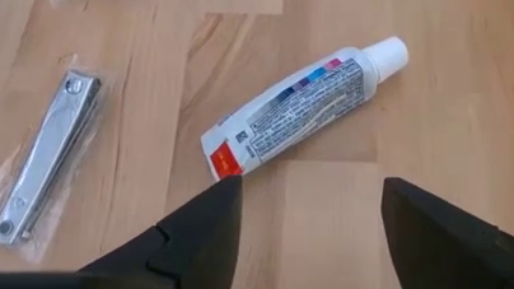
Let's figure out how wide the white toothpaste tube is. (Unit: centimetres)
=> About 2.6cm across.
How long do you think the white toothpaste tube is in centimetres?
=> My estimate is 10.1cm.
